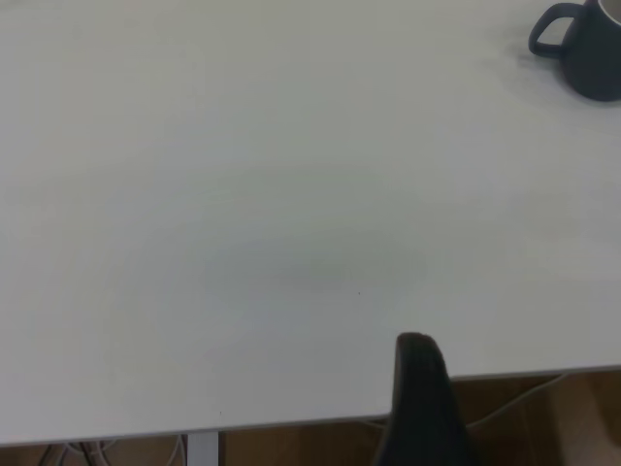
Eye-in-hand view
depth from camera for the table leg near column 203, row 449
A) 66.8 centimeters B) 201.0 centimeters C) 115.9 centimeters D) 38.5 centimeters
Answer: C)
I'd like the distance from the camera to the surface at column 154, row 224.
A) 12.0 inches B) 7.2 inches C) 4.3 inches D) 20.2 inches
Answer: D)
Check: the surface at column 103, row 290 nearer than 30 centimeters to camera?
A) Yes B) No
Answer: B)
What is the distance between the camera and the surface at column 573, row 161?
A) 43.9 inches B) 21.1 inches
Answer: B)
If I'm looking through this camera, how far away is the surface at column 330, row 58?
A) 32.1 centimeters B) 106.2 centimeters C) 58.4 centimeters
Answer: C)
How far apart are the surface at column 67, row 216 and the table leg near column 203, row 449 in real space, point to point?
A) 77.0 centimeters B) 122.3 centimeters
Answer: A)
